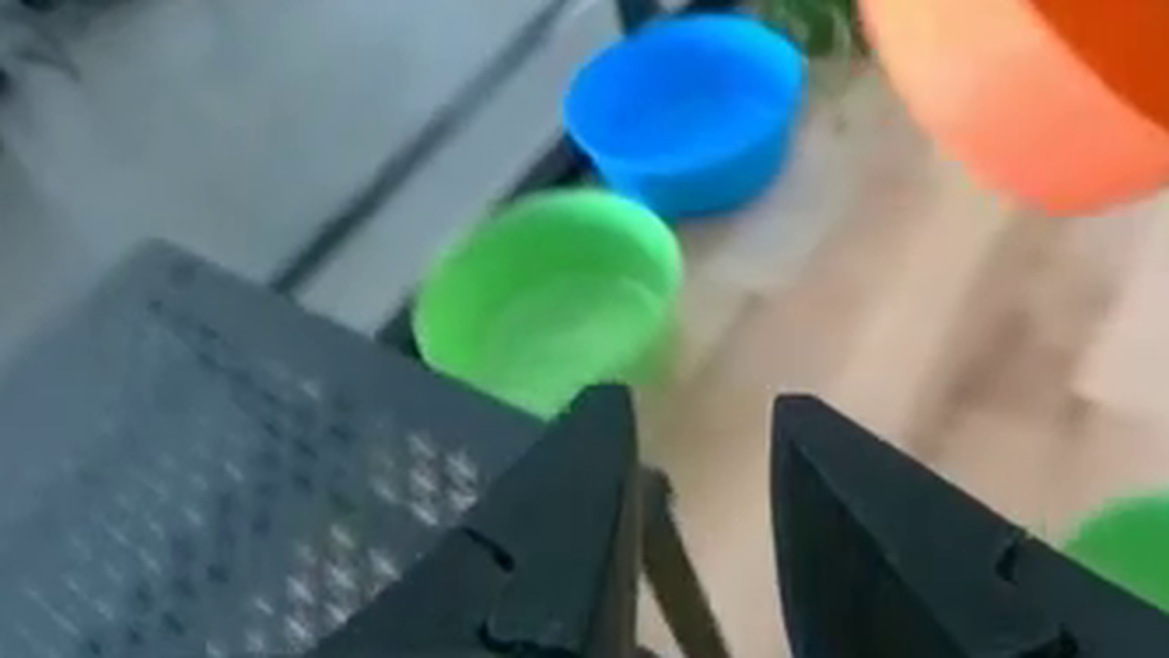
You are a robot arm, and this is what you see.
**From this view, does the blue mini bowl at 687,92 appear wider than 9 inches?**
no

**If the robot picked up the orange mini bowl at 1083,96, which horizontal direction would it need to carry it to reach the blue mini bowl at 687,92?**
left

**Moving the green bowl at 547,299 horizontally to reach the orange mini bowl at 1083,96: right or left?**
right

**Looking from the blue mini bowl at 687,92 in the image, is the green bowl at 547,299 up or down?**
down

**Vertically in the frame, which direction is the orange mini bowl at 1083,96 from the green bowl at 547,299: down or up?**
up

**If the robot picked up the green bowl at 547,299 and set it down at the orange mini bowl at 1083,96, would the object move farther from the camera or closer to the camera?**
closer

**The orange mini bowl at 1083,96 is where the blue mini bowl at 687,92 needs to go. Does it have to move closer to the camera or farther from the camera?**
closer

